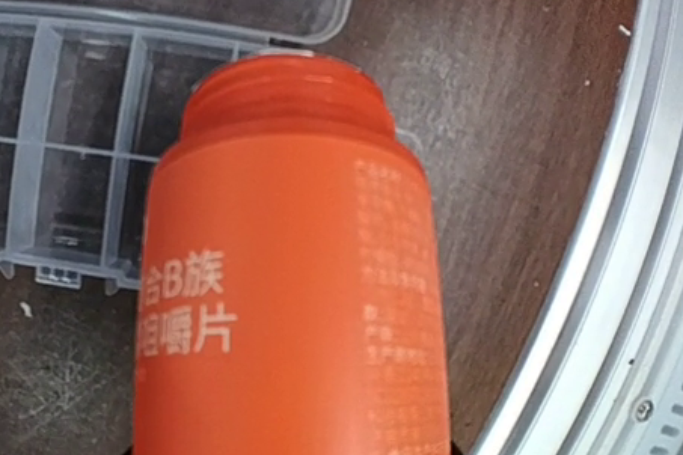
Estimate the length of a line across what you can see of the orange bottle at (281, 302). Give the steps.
Actual size: about 4.5 cm
Edges: (139, 302), (441, 302)
Size in pixels = 441 - 139 = 302 px
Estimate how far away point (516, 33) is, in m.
0.150
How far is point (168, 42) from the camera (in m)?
0.127
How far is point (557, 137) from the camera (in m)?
0.155
